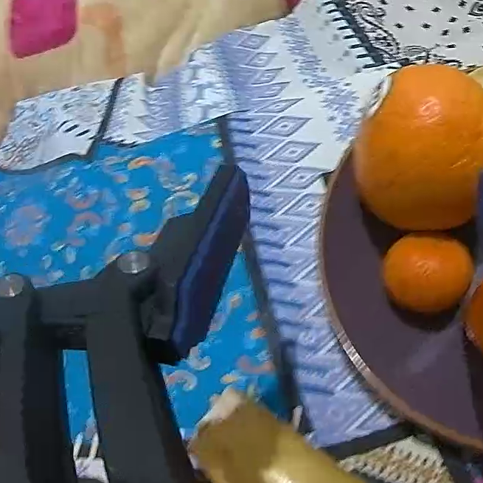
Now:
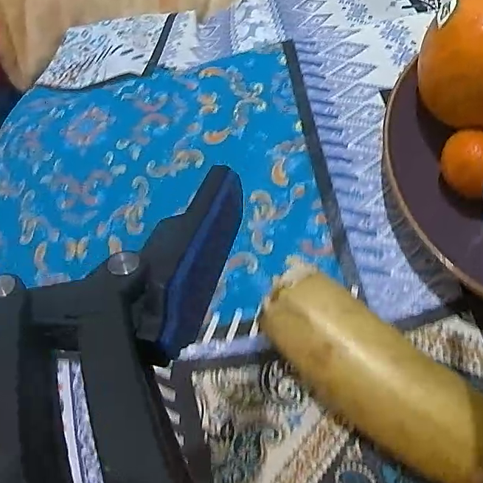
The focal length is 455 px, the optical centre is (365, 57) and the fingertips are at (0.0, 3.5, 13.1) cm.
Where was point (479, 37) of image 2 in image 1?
[415, 131]
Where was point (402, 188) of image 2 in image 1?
[338, 307]
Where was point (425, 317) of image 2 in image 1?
[376, 438]
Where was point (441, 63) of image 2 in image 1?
[375, 163]
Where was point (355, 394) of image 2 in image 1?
out of view
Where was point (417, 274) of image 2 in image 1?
[365, 392]
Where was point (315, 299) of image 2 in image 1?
[245, 437]
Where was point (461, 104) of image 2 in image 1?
[400, 208]
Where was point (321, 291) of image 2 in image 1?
[253, 427]
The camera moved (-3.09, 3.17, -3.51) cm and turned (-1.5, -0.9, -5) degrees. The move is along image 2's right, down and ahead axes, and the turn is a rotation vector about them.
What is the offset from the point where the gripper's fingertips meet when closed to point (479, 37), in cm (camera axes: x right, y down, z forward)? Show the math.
Same point in image 1: (415, 131)
Lens distortion: small
Without the rotation = (415, 131) rotated by (1.5, 0.9, 5) degrees = (416, 123)
Disparity in y = 123 − 37 = 86 px
Pixels from centre = 123 − 57 = 66 px
Depth = (focal length × move down − pixels from centre × move ahead) ÷ disparity = (455 × 3.17 − 66 × (-3.51)) ÷ 86 = (1442.35 − (-231.66)) ÷ 86 = 1674.01 ÷ 86 = 19.5 cm
Right of the camera = (x − centre x) × depth ÷ focal length = (479 − 365) × 19.5 ÷ 455 = 4.9 cm
Down from the camera = (y − centre y) × depth ÷ focal length = (37 − 57) × 19.5 ÷ 455 = -0.9 cm
Offset = (right, down, depth) − fingertips = (4.9, -0.9, 19.5) − (0.0, 3.5, 13.1) = (4.9, -4.4, 6.4) cm
Between the fingers? no
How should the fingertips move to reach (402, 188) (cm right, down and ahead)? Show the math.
Same point in image 1: (338, 307)
Lens distortion: too large to triangulate
Depth by eye ≈ 18.7 cm
Right of the camera ≈ 1.6 cm
Down from the camera ≈ 5.6 cm
Offset = (right, down, depth) − fingertips = (1.6, 5.6, 18.7) − (0.0, 3.5, 13.1) = (1.6, 2.1, 5.6) cm
Between the fingers? no
